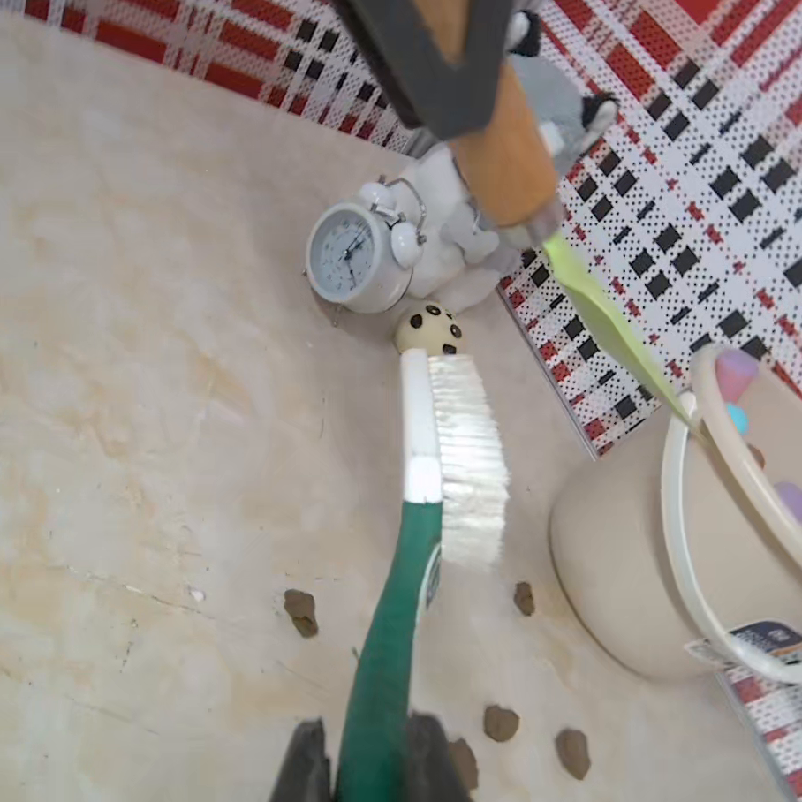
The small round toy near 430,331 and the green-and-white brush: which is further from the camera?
the small round toy
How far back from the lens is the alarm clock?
~47.2cm
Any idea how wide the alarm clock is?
~9.2cm
